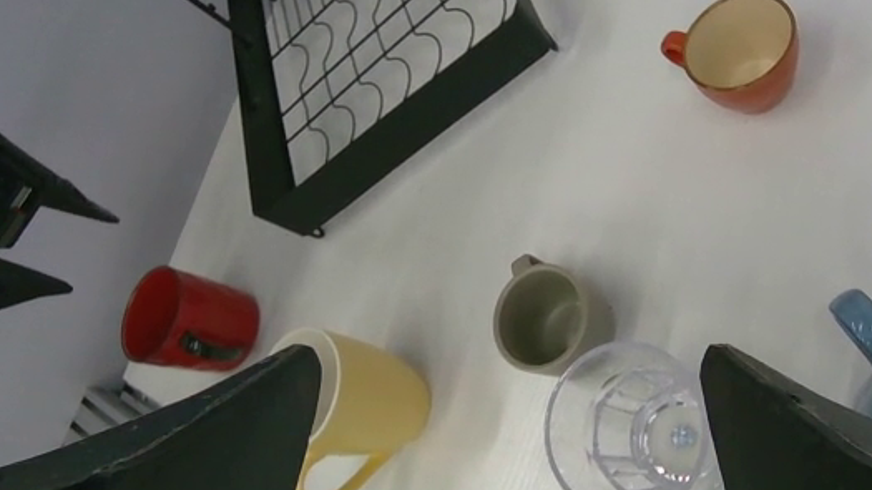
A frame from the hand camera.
The maximum extent of the red mug at x=183, y=319 is roughly 11.9 cm.
Looking at the yellow mug at x=371, y=411 and the red mug at x=183, y=319, the one further back is the red mug.
The dish rack at x=379, y=17 lies at roughly 62.1 cm from the camera.
Width-wise, the red mug at x=183, y=319 comes in at 8.1 cm.
